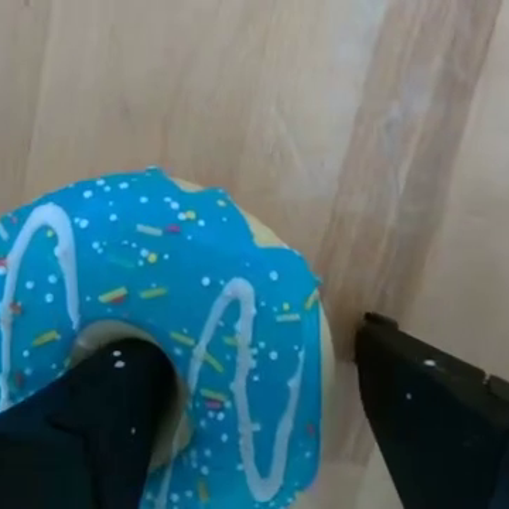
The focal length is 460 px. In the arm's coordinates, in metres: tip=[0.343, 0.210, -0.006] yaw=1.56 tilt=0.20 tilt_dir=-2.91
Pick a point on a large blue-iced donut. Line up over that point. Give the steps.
Large blue-iced donut: at (127, 311)
Spot straight below the gripper: (259, 332)
Gap right in the image: about -0.023 m
Gap up in the image: about 0.015 m
Image right, in the arm's axes = (cos(yaw), sin(yaw)) = (cos(1.56), sin(1.56)) = (0.011, 1.000)
Image up, in the arm's axes = (-sin(yaw), cos(yaw)) = (-1.000, 0.011)
Move = gap right * image right + gap up * image up = -0.023 * (0.011, 1.000) + 0.015 * (-1.000, 0.011) = (-0.015, -0.023) m
Goal = tip + move = (0.343, 0.210) + (-0.015, -0.023) = (0.328, 0.187) m
Distance to move = sqrt((-0.015)^2 + (-0.023)^2) = 0.027 m
Lined up before moving (within 0.02 m)? 0.027 >= 0.02, so no
